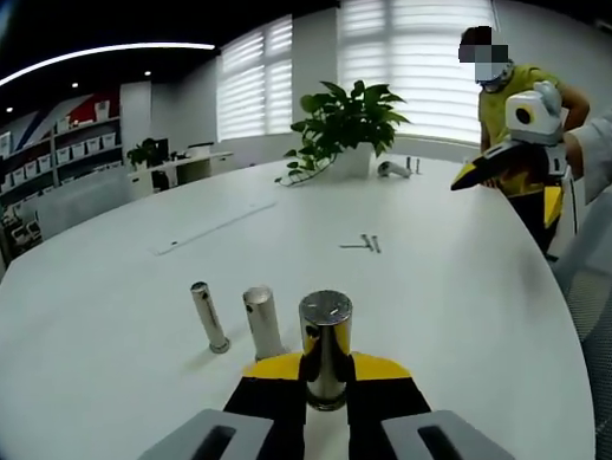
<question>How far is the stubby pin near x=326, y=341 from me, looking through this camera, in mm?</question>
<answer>83 mm</answer>
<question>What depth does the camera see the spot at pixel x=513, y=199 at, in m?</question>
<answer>0.759 m</answer>
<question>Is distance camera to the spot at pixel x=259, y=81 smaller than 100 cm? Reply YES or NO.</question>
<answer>NO</answer>
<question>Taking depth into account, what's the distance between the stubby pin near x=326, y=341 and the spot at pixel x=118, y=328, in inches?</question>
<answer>9.6 in</answer>
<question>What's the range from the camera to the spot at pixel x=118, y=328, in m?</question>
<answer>0.195 m</answer>
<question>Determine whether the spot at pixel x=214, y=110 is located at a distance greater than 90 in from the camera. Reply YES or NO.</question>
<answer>YES</answer>
